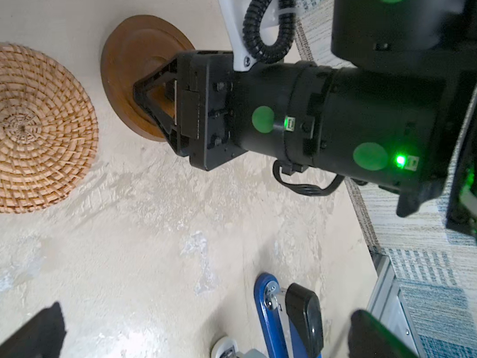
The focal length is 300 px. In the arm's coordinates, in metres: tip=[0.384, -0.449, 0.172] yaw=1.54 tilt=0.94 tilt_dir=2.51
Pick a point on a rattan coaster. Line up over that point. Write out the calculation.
Rattan coaster: pixel (3, 126)
Going straight down, the gripper lands at: (67, 282)
Error right in the picture ≈ -0.054 m
Error up in the picture ≈ 0.094 m
Picture right, in the arm's axes = (cos(yaw), sin(yaw)) = (cos(1.54), sin(1.54)) = (0.031, 1.000)
Picture up, in the arm's axes = (-sin(yaw), cos(yaw)) = (-1.000, 0.031)
Move = error right · picture right + error up · picture up = -0.054 · (0.031, 1.000) + 0.094 · (-1.000, 0.031) = (-0.096, -0.051) m
Goal = tip + move = (0.384, -0.449) + (-0.096, -0.051) = (0.288, -0.500) m
Length of the move = √((-0.096)² + (-0.051)²) = 0.109 m
Lined up before the move (within 0.02 m)? 0.109 ≥ 0.02, so no
